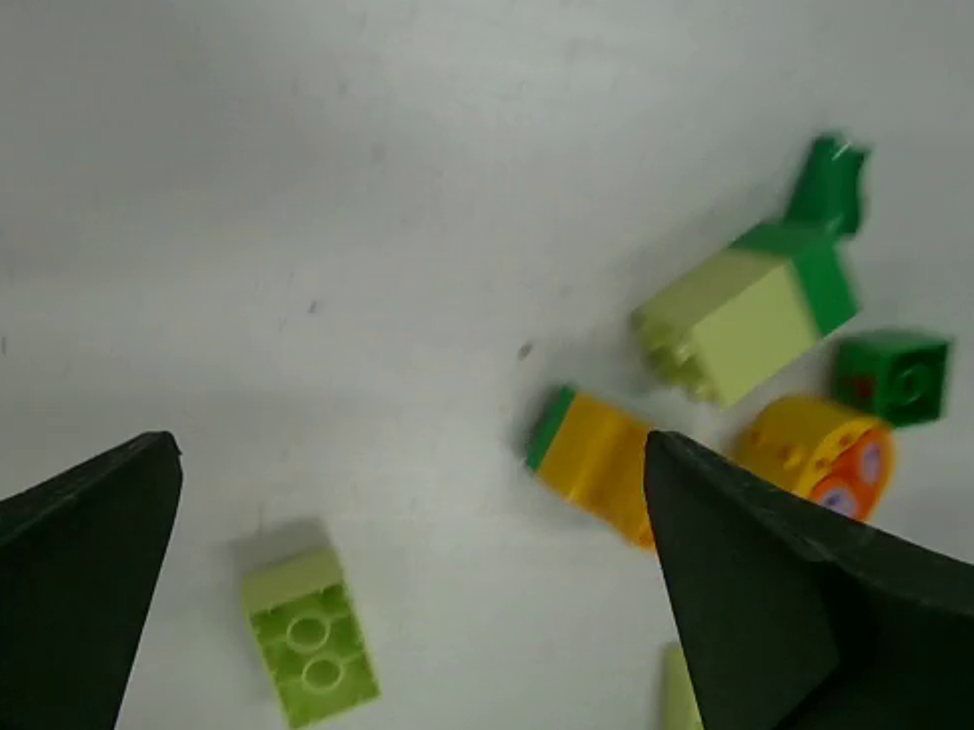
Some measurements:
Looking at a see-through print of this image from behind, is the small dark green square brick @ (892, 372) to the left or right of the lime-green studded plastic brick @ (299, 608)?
left
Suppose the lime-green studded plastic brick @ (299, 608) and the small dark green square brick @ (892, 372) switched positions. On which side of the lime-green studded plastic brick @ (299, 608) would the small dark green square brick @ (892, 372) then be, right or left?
left
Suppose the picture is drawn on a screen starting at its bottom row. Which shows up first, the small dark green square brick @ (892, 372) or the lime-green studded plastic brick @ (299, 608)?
the lime-green studded plastic brick
